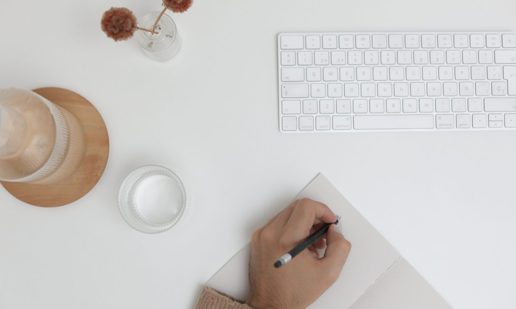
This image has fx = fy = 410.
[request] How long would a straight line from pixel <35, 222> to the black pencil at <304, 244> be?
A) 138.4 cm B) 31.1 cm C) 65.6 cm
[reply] B
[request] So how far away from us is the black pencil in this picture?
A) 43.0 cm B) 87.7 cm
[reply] A
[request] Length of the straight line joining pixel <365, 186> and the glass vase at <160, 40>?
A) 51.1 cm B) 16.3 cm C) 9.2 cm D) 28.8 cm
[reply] D
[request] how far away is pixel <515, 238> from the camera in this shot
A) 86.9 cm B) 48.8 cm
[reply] B
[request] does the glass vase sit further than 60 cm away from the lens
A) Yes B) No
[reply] B
